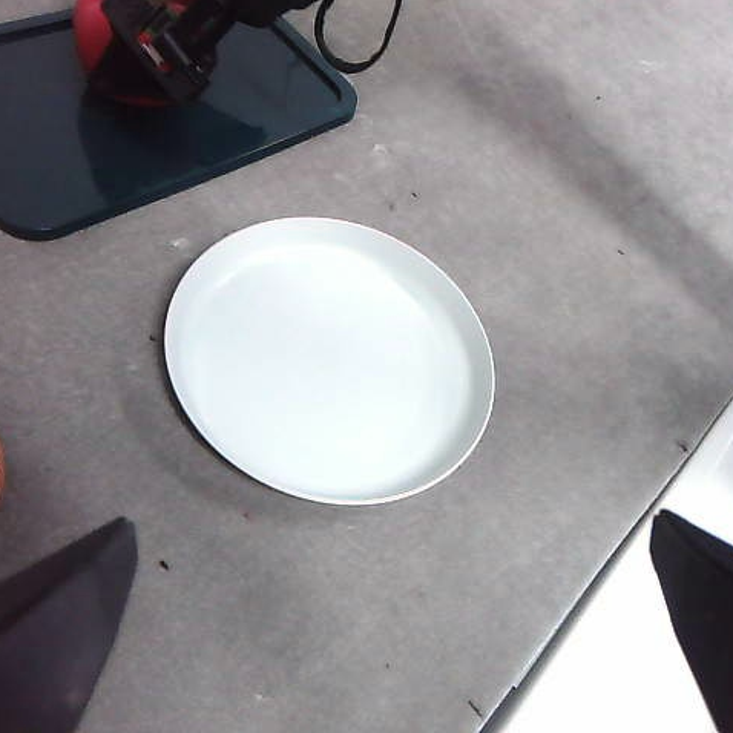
Distance from the fingertips to the plate at pixel (327, 358): 285 mm.
Centering the claw on the tomato at pixel (91, 34) means moving it 181 mm left and 110 mm up.
Only counting the approach direction, the tomato at pixel (91, 34) is forward of the fingertip plane by 350 mm.
